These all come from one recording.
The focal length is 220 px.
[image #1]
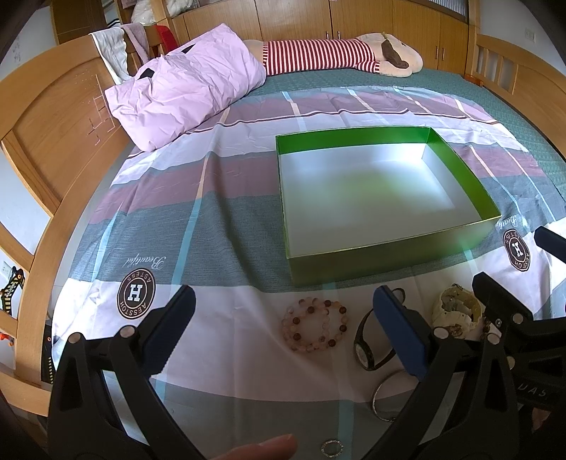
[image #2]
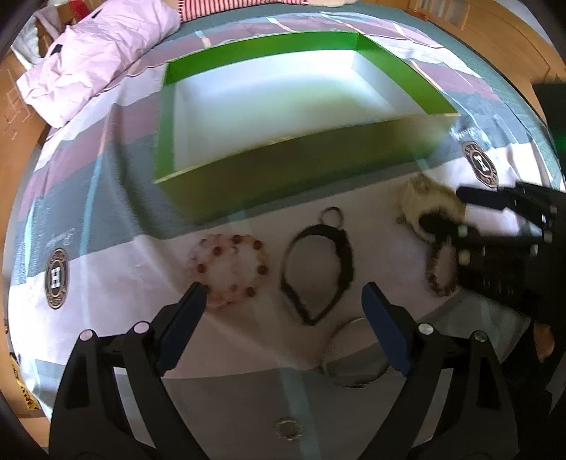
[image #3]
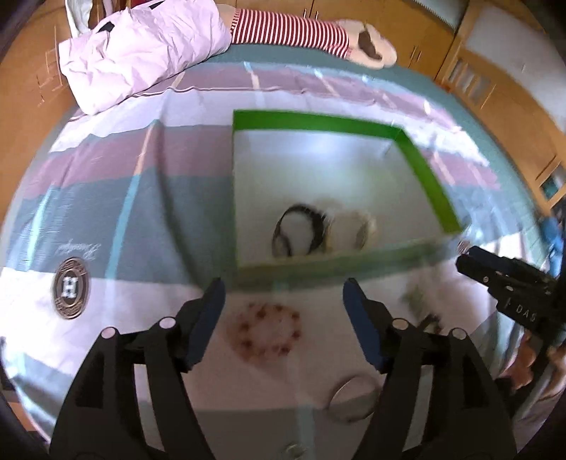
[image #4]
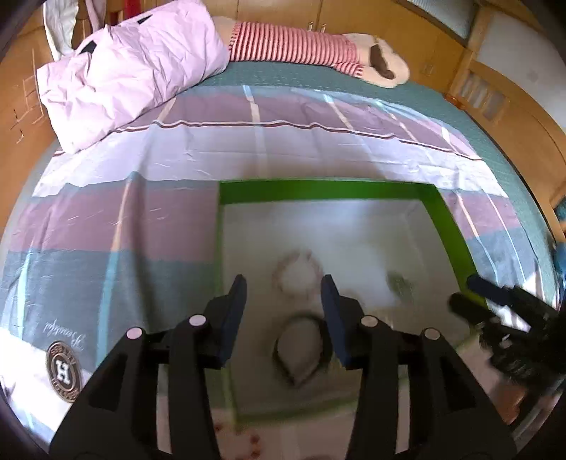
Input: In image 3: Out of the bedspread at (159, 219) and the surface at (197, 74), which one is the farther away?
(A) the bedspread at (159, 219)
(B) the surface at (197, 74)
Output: B
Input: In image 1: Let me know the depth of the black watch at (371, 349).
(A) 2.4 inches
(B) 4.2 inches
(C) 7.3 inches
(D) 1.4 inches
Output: C
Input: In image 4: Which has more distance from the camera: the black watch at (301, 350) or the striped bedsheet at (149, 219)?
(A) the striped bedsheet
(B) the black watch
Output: A
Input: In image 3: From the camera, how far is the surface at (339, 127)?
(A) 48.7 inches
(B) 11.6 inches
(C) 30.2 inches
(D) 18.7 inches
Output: B
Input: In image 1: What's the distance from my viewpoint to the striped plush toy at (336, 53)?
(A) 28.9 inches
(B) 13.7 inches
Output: A
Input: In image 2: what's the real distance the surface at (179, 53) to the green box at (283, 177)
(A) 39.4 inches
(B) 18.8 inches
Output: B
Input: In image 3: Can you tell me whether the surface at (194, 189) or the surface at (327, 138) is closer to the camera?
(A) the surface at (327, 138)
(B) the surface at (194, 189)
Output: B
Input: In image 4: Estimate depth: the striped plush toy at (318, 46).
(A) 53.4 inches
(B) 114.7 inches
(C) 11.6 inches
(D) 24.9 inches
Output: D
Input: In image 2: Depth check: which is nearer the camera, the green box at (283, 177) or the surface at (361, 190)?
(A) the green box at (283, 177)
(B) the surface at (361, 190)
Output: A
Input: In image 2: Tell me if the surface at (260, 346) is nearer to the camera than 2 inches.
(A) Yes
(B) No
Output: B
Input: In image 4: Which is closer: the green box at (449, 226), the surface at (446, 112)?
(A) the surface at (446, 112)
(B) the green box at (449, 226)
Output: B
